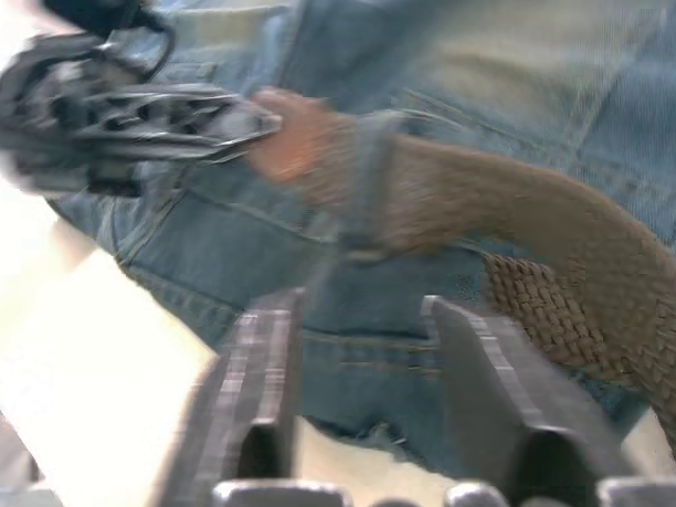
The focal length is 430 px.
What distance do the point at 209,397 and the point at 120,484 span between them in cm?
16.5

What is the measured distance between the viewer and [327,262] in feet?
0.638

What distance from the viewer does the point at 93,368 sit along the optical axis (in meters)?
0.223

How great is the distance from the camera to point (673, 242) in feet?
0.512

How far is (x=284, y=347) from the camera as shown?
0.070 meters

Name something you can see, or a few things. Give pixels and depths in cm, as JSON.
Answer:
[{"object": "braided belt", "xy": [537, 228], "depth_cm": 13.2}]

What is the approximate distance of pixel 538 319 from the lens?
13.4 centimetres

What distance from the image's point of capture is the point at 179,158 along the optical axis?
6.64 inches

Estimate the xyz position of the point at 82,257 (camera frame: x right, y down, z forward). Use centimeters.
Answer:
(-16.0, 0.3, 26.9)

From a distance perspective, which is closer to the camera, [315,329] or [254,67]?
[315,329]

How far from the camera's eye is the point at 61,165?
16.7 centimetres

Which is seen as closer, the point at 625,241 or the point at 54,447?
the point at 625,241

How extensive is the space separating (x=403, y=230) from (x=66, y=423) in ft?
0.633

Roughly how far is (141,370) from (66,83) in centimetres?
13.2

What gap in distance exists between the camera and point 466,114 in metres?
0.217

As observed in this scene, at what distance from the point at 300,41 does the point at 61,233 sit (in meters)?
0.204

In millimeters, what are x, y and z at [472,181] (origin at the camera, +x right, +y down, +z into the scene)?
(41, -22, 132)

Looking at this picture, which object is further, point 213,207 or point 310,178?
point 213,207
